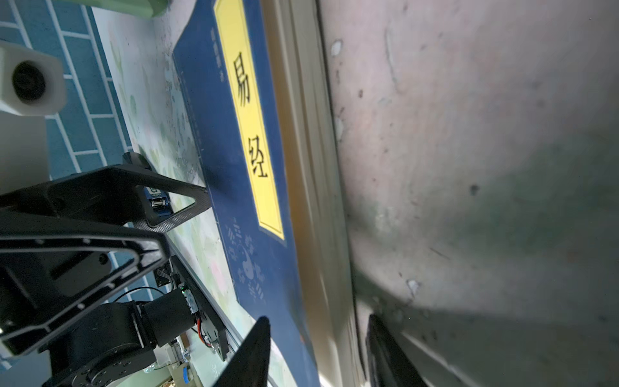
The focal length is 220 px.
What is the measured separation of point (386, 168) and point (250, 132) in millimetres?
56

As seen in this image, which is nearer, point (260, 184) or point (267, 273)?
point (260, 184)

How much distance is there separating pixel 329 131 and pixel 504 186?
0.052 metres

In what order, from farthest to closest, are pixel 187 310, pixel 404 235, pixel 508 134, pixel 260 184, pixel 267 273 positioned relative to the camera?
pixel 187 310
pixel 267 273
pixel 260 184
pixel 404 235
pixel 508 134

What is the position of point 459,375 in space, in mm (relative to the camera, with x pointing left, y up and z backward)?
(-49, -54, -73)

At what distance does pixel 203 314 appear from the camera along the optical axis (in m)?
0.309

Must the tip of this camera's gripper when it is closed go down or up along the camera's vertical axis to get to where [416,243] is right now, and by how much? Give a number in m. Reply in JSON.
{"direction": "up", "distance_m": 0.038}

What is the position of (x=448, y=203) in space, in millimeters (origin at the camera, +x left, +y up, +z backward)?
(-38, 0, -62)

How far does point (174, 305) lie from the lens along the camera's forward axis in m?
0.315

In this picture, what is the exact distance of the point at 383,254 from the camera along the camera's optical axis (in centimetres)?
8.2

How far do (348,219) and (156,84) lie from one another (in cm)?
24.5

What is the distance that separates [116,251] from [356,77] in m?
0.118

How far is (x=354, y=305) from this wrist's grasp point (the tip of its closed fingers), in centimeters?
2.1

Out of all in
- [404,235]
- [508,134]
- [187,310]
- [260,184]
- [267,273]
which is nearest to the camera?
[508,134]

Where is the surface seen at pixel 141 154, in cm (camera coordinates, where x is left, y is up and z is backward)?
(30.3, 7.8, -38.0)

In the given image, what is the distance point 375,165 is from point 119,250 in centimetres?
11.3

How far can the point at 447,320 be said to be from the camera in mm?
71

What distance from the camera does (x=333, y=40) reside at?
74mm

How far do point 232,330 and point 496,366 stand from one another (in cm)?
27.5

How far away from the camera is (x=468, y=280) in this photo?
0.208 feet

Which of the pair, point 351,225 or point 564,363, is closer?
point 564,363

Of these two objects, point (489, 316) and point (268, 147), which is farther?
point (268, 147)

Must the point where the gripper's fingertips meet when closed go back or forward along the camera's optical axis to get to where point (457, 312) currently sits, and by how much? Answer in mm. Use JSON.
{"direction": "back", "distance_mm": 26}

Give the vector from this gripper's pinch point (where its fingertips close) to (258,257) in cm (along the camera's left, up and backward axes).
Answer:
(3.1, 2.1, -3.1)

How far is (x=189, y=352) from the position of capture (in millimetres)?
656

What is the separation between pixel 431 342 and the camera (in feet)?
0.254

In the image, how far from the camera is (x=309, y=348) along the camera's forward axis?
0.339 feet
